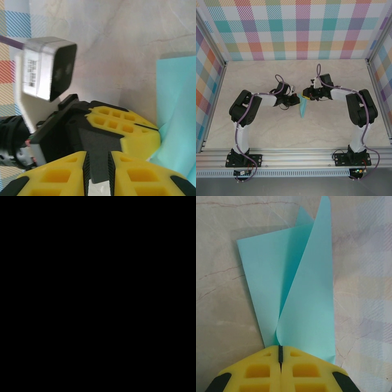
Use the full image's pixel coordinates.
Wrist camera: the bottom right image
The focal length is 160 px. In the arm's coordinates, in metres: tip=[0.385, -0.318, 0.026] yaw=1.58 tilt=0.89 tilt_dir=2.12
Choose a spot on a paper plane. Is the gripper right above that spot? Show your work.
Paper plane: at (302, 290)
Spot straight below the gripper: (274, 352)
Offset right in the picture ≈ 0.020 m
Offset up in the picture ≈ 0.038 m
Picture right, in the arm's axes = (cos(yaw), sin(yaw)) = (cos(1.58), sin(1.58)) = (-0.009, 1.000)
Picture up, in the arm's axes = (-sin(yaw), cos(yaw)) = (-1.000, -0.009)
Move = offset right * picture right + offset up * picture up = 0.020 * (-0.009, 1.000) + 0.038 * (-1.000, -0.009) = (-0.038, 0.020) m
Target = tip + move = (0.385, -0.318) + (-0.038, 0.020) = (0.347, -0.298) m
Distance to move = sqrt((-0.038)^2 + 0.020^2) = 0.043 m
Lined up (within 0.02 m)? 0.043 >= 0.02, so no
